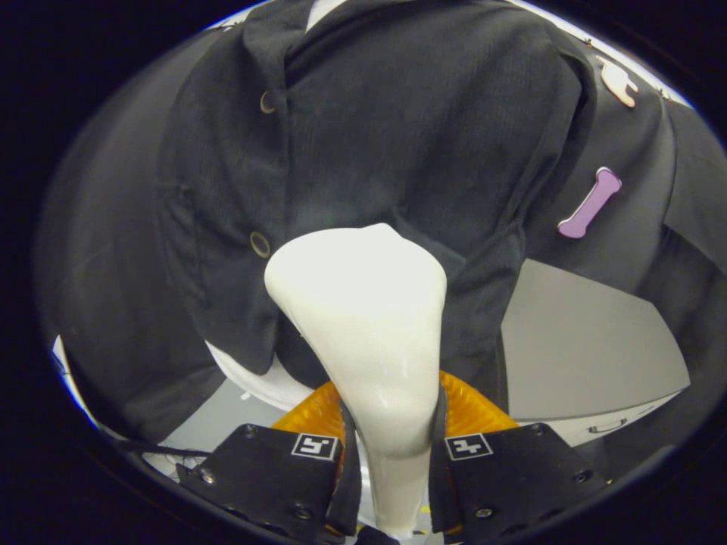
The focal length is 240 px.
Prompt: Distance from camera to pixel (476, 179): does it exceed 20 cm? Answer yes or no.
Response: no

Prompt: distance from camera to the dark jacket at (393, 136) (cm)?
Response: about 11.5 cm

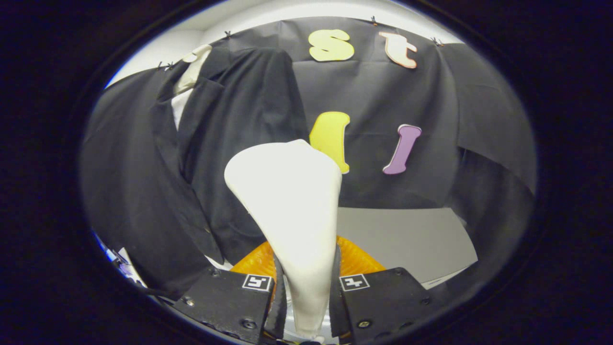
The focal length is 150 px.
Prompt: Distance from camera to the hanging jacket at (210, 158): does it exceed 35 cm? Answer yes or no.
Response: no

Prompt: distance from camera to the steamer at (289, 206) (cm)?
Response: about 11.4 cm

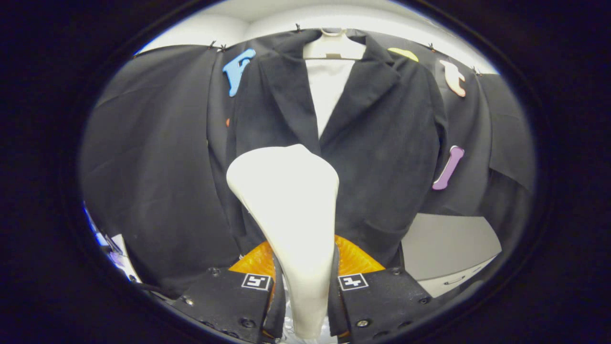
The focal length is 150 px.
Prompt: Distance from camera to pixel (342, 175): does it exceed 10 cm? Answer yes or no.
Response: yes

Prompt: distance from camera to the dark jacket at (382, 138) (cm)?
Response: about 19.4 cm

